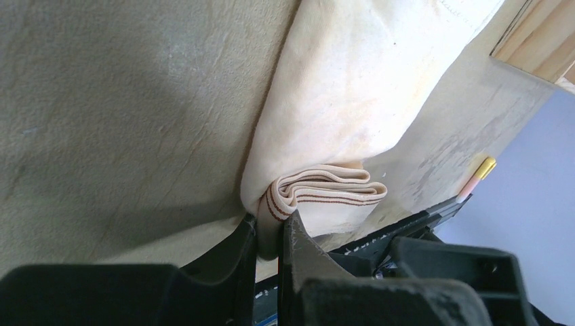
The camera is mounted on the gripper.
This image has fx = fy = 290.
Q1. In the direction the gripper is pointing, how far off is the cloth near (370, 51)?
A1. 27 millimetres ahead.

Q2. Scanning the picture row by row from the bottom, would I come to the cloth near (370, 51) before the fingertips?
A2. No.

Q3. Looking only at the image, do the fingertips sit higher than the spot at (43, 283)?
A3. Yes.

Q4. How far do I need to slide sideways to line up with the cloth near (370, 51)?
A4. 38 millimetres to the right, approximately.

